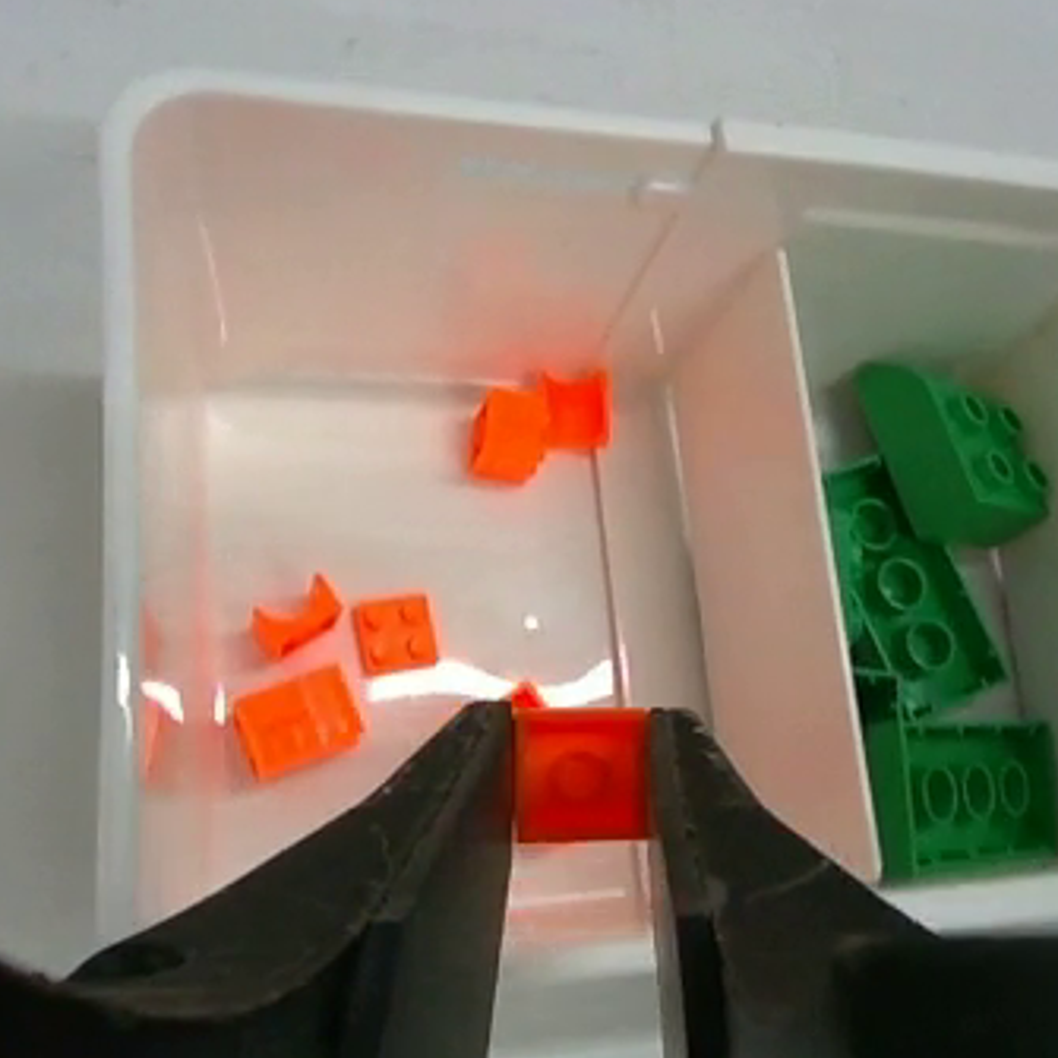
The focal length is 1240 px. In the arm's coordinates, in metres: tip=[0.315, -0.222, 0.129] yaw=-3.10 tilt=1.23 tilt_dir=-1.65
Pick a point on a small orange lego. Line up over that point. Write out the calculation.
Small orange lego: pixel (582, 775)
Going straight down, the gripper lands at: (597, 733)
Offset right in the image ≈ -0.003 m
Offset up in the image ≈ -0.007 m
Image right, in the arm's axes = (cos(yaw), sin(yaw)) = (cos(-3.10), sin(-3.10)) = (-0.999, -0.042)
Image up, in the arm's axes = (-sin(yaw), cos(yaw)) = (0.042, -0.999)
Move = offset right × image right + offset up × image up = -0.003 × (-0.999, -0.042) + (-0.007) × (0.042, -0.999) = (0.003, 0.007) m
New position = tip + move = (0.315, -0.222) + (0.003, 0.007) = (0.318, -0.215) m
Distance to move = √(0.003² + 0.007²) = 0.008 m
Lined up to begin with (within 0.02 m)? 0.008 < 0.02, so yes
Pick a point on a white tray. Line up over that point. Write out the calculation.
White tray: pixel (421, 140)
Going straight down, the gripper lands at: (597, 733)
Offset right in the image ≈ -0.021 m
Offset up in the image ≈ 0.107 m
Image right, in the arm's axes = (cos(yaw), sin(yaw)) = (cos(-3.10), sin(-3.10)) = (-0.999, -0.042)
Image up, in the arm's axes = (-sin(yaw), cos(yaw)) = (0.042, -0.999)
Move = offset right × image right + offset up × image up = -0.021 × (-0.999, -0.042) + 0.107 × (0.042, -0.999) = (0.025, -0.106) m
New position = tip + move = (0.315, -0.222) + (0.025, -0.106) = (0.340, -0.328) m
Distance to move = √(0.025² + (-0.106)²) = 0.109 m
Lined up to begin with (within 0.02 m)? 0.109 ≥ 0.02, so no
